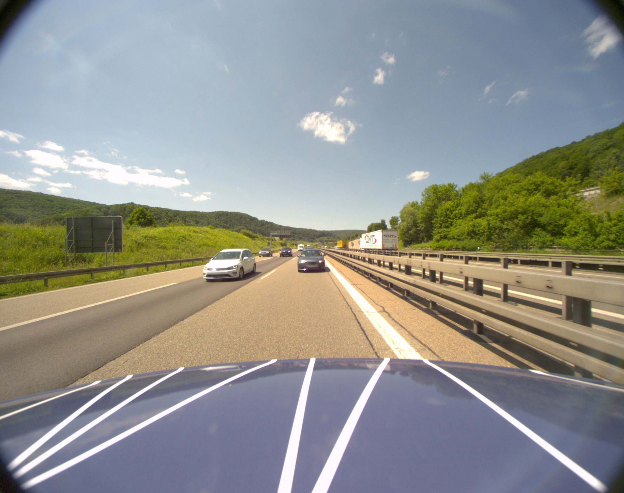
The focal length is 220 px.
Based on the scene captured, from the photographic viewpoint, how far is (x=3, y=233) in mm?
12932

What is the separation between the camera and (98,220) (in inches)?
578

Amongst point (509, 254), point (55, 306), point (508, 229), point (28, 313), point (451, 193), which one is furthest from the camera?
point (451, 193)

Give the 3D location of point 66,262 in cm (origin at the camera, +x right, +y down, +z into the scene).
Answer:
(-1585, 83, 1409)

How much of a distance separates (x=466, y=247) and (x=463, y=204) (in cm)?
1047

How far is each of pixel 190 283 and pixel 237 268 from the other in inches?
103

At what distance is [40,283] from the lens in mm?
11184

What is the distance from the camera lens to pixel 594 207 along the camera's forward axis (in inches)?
1016

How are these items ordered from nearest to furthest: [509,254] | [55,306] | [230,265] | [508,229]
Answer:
[55,306] → [230,265] → [509,254] → [508,229]

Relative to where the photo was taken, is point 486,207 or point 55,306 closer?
point 55,306

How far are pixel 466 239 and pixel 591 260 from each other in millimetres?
18472

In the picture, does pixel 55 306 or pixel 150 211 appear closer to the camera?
pixel 55 306

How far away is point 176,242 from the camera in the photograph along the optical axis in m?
28.0

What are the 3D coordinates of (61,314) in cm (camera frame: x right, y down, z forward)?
(-706, 183, 614)

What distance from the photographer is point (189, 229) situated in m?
38.0

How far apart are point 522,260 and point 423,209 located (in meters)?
28.3

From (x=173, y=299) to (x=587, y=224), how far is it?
100 ft

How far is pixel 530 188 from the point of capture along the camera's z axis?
86.7ft

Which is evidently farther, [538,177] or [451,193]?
[451,193]

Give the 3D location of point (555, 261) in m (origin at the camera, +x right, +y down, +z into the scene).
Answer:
(19.05, 1.01, 17.20)

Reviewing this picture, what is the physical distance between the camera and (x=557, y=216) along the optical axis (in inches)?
844

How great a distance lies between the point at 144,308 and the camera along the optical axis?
21.3 ft

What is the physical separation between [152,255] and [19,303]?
14223 millimetres
